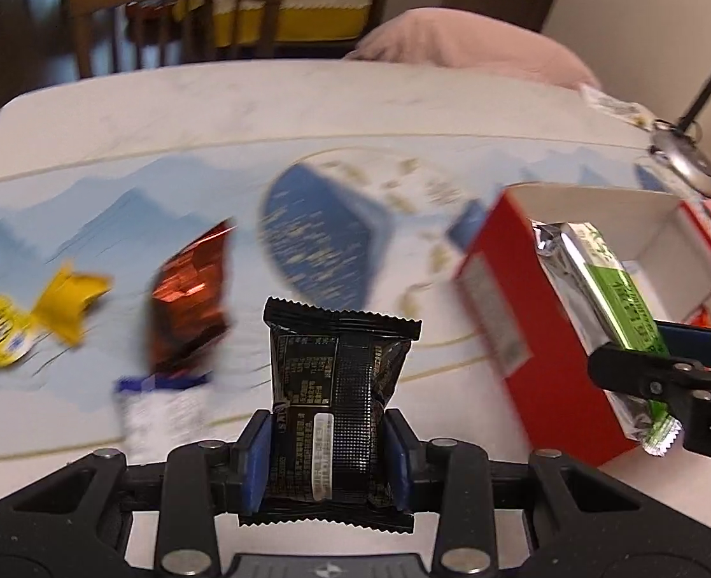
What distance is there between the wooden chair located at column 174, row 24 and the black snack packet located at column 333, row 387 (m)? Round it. 2.31 m
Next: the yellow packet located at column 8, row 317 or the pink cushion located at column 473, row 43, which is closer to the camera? the yellow packet
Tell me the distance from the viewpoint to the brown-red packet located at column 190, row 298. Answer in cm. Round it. 28 cm
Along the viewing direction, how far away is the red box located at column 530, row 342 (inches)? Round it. 13 in
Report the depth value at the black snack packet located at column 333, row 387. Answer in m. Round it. 0.15 m
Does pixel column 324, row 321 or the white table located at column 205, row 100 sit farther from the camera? the white table located at column 205, row 100
